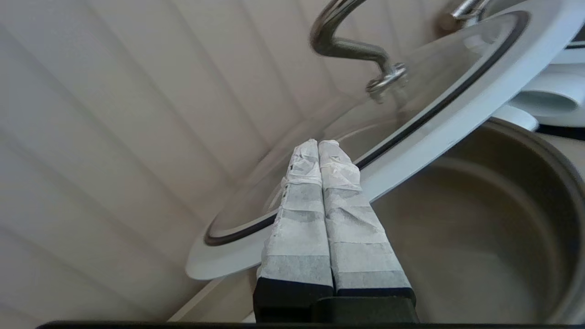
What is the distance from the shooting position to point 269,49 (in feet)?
1.266

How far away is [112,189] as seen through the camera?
34.9cm

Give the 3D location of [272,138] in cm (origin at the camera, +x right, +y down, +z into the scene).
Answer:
(-3.2, -4.7, 46.2)

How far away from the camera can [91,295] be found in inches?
15.37

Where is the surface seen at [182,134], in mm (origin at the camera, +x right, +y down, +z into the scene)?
(-140, -43, 374)

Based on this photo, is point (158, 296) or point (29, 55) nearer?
point (29, 55)

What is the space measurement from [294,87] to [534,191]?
1.018 feet

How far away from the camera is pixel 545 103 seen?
1.233ft

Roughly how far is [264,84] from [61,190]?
0.269 meters

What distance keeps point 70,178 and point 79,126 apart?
0.059 meters

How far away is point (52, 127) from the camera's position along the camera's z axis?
11.47 inches

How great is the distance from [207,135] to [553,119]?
1.500 ft

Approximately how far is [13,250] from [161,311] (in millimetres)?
235

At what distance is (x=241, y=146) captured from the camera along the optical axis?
43.8 cm

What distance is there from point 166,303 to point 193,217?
16.1 centimetres

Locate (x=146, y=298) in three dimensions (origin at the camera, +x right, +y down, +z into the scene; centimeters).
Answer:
(-22.4, 19.8, 45.0)

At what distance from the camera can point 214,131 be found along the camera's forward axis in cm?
40.0

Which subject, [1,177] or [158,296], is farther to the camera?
[158,296]

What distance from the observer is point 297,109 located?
462 mm

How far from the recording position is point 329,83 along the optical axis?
46.3cm
